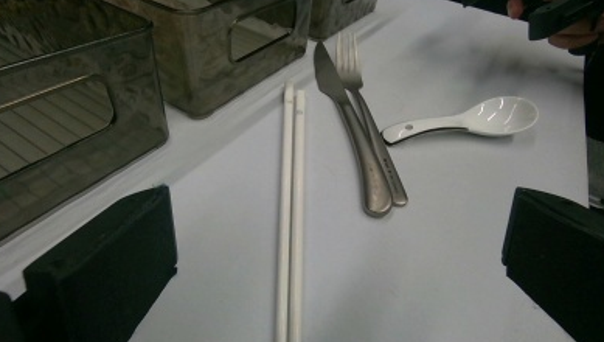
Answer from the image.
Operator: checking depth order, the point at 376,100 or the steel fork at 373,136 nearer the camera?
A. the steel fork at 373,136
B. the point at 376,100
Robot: A
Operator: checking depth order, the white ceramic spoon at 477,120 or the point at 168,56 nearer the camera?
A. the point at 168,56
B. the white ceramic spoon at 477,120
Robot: A
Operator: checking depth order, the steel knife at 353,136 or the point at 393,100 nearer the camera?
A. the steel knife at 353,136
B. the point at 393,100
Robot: A
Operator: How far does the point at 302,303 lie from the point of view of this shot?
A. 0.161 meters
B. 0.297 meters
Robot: A
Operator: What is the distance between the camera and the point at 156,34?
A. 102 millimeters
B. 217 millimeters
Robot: B
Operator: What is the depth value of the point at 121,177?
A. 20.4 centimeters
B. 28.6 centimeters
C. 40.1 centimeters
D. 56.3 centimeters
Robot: A
